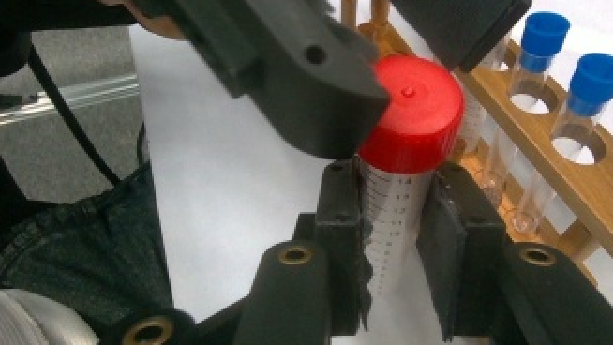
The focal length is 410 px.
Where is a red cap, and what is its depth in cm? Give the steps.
Position in the image: (409, 145)
Edges: (403, 172), (424, 60)
Apparent span = sqrt((424 - 403)^2 + (172 - 60)^2) = 114 px
Real span: about 1.8 cm
Distance = focal length * real span / apparent span = 410 * 1.8 / 114 = 6.5 cm
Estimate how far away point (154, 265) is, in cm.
27.5
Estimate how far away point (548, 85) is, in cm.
18.8
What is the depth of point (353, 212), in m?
0.07
